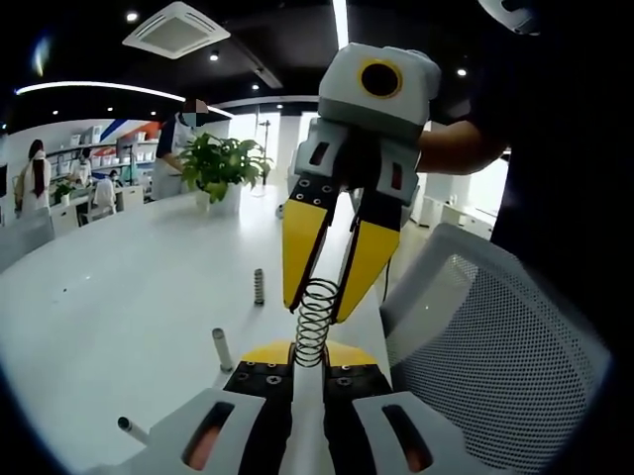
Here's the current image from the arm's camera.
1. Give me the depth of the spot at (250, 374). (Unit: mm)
It's about 73 mm away.
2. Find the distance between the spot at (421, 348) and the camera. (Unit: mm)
About 217 mm.
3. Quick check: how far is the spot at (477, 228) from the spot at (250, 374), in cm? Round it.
approx 380 cm
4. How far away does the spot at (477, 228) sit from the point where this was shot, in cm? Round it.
It's roughly 267 cm from the lens.
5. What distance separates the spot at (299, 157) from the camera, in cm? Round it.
That's 11 cm.
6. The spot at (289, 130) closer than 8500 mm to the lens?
Yep
